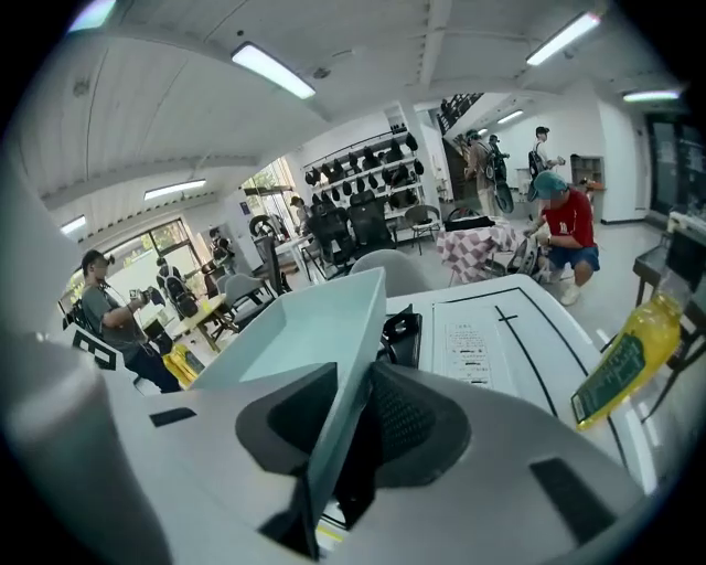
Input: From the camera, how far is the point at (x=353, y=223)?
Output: The distance between the lens and the point at (x=353, y=223) is 233.6 cm.
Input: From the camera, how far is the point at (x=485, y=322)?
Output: The distance between the lens and the point at (x=485, y=322) is 16.4 cm.
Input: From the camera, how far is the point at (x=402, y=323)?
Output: The distance between the lens and the point at (x=402, y=323) is 20.2 cm.
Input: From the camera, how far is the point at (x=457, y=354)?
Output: The distance between the lens and the point at (x=457, y=354) is 14.6 cm.
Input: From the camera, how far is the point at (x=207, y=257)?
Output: The distance between the lens and the point at (x=207, y=257) is 359.6 cm.
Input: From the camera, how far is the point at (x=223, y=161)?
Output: The distance between the lens and the point at (x=223, y=161) is 240.5 cm.
